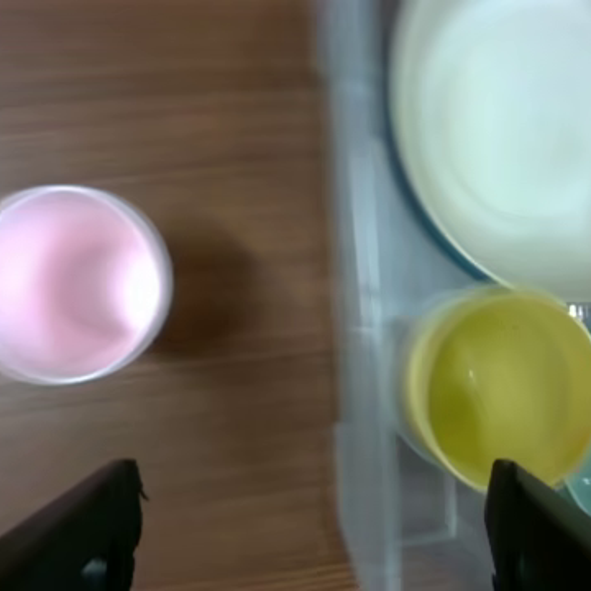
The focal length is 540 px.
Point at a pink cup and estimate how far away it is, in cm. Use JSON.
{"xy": [59, 283], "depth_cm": 24.5}
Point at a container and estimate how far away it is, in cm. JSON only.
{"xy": [350, 329], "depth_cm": 31.2}
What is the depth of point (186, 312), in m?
0.297
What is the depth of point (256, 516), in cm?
30.2
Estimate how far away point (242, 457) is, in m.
0.301
